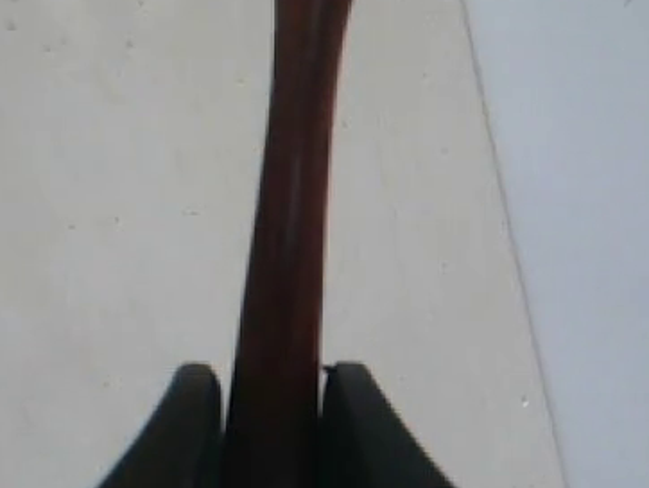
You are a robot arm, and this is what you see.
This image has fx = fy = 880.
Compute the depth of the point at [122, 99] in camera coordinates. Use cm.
32.9 centimetres.
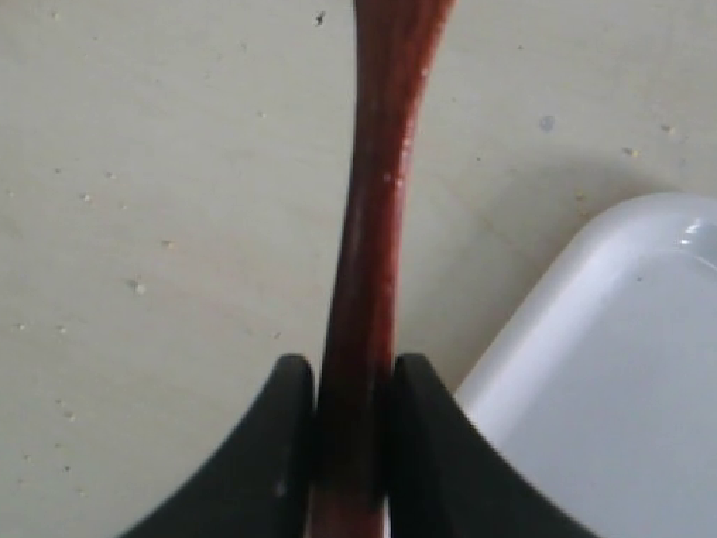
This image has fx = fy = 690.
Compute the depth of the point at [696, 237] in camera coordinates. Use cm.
19.4 centimetres.
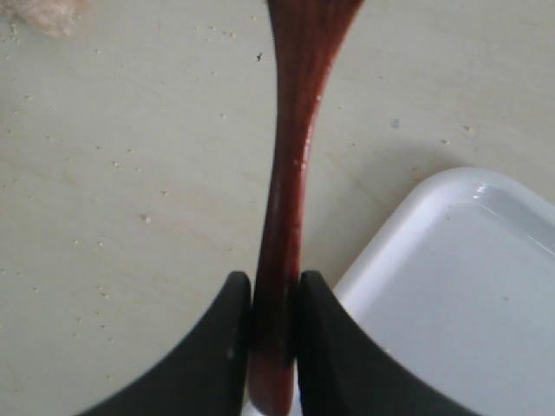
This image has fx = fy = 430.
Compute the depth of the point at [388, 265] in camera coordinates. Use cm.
21.0 centimetres.
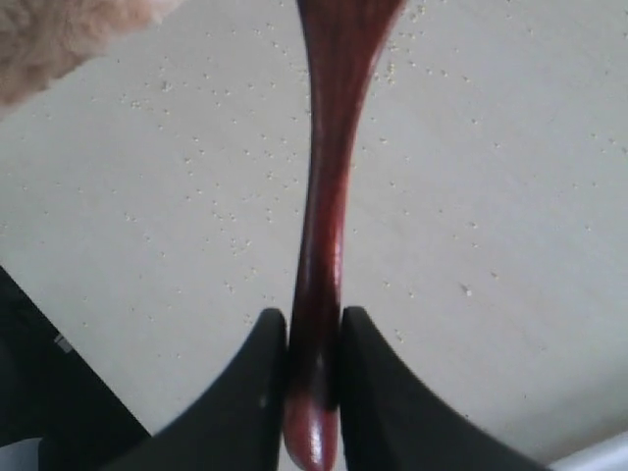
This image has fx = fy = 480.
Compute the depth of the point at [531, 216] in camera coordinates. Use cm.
26.4 centimetres.
